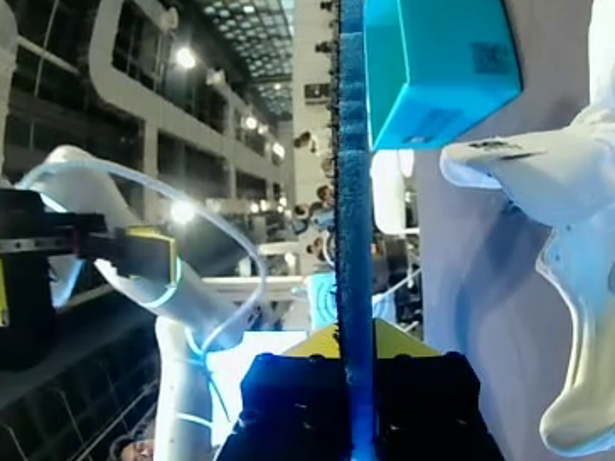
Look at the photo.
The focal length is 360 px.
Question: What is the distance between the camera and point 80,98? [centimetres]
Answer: 424.3 centimeters

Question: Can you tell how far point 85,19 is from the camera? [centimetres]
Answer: 392.3 centimeters

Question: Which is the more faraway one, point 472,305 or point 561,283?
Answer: Point 472,305

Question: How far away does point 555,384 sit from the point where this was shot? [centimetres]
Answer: 29.6 centimeters

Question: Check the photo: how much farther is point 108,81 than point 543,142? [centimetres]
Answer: 457.0 centimeters

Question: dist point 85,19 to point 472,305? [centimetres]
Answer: 600.6 centimeters

